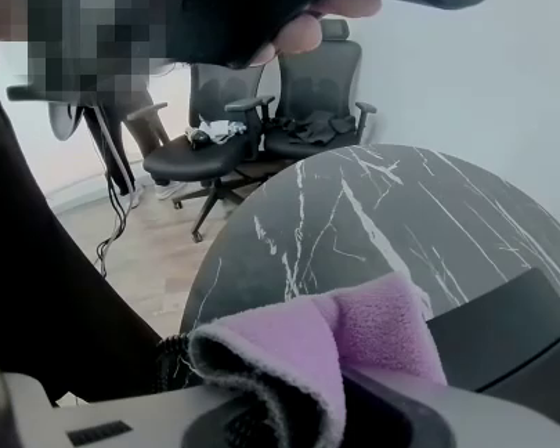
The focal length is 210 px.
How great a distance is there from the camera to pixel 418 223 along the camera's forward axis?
0.798ft

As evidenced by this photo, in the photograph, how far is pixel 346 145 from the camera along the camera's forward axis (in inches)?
42.03

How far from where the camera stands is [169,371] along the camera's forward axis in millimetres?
144

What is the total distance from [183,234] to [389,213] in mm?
1231

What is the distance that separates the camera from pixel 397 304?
0.097 meters

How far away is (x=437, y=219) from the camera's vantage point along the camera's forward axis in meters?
0.249

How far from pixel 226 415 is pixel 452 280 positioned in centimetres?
24.6

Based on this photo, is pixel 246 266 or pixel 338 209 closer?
pixel 246 266

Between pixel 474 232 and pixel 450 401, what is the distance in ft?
0.979

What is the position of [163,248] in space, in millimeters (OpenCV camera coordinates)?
(-683, 122, 1185)

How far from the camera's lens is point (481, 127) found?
1.619 ft

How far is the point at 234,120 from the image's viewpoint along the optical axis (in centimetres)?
118.7

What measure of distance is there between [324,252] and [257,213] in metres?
0.099

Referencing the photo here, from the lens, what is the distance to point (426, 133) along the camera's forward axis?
0.759 meters

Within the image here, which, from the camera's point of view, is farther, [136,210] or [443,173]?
[136,210]

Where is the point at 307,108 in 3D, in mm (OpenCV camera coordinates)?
(151, -734, 1272)

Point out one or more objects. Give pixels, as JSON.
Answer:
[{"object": "black desk phone", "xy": [523, 347]}, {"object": "cloth", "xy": [336, 332]}]
